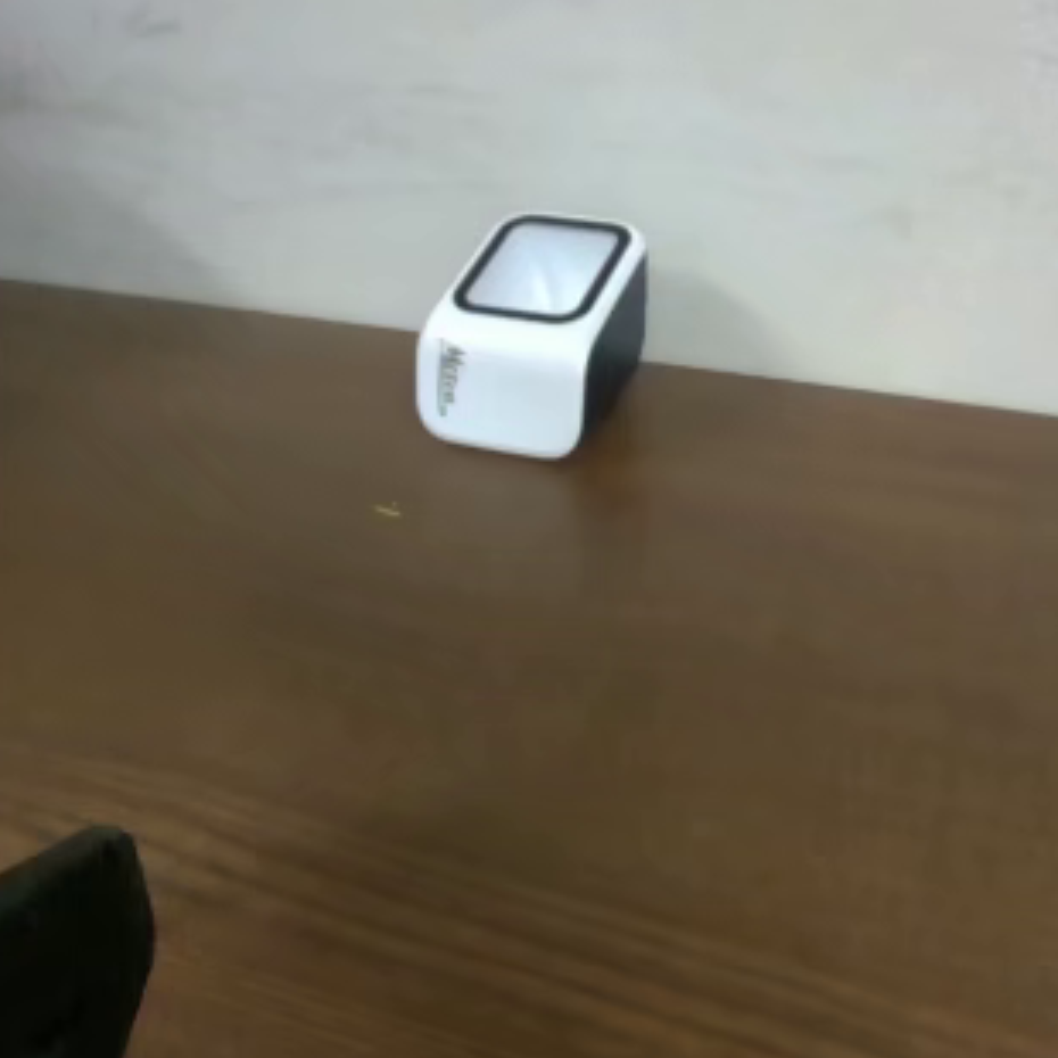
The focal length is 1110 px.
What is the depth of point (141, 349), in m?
0.668
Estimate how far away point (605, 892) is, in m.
0.313
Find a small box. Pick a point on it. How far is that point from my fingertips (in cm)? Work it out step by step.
Where the fingertips would meet: at (680, 891), depth ≈ 9.5 cm
Small box: at (537, 329), depth ≈ 53.4 cm
Forward = object depth − fingertip depth = 53.4 − 9.5 = 43.9 cm
Right of the fingertips ≈ -7.0 cm
Down from the fingertips ≈ -10.9 cm
Total distance = √(forward² + right² + down²) = √(43.9² + (-7.0)² + (-10.9)²) = 45.8 cm
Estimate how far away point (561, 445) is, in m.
0.542
